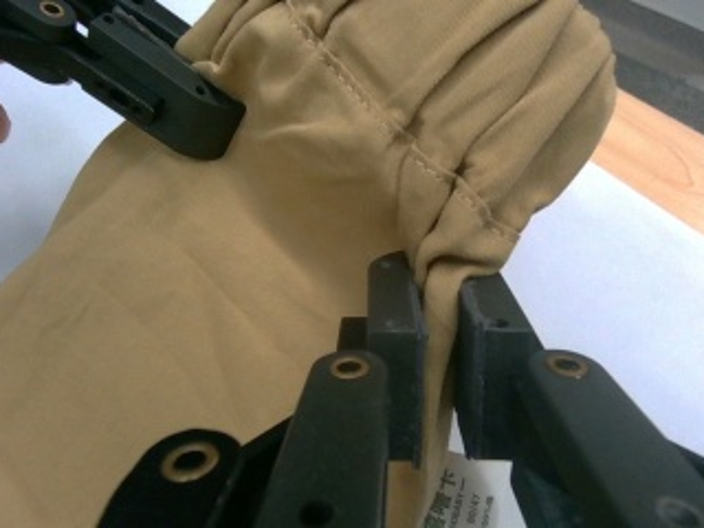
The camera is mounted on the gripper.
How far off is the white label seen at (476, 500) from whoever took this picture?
4.9 inches
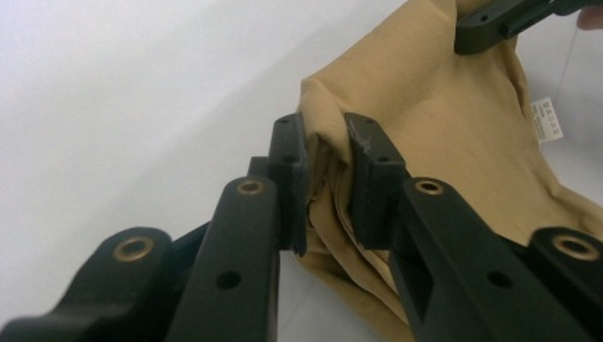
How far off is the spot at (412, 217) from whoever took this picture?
2.7 inches
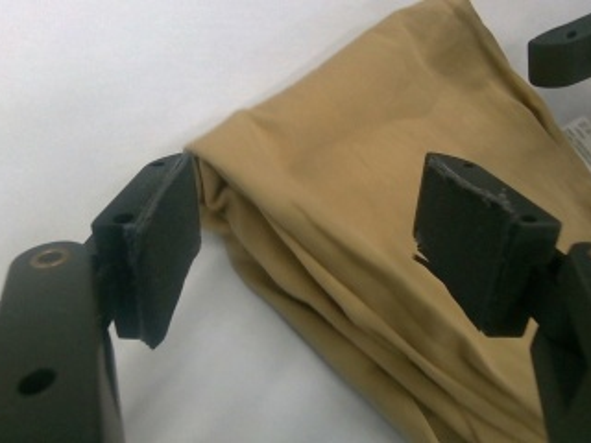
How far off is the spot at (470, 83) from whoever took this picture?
7.8 inches
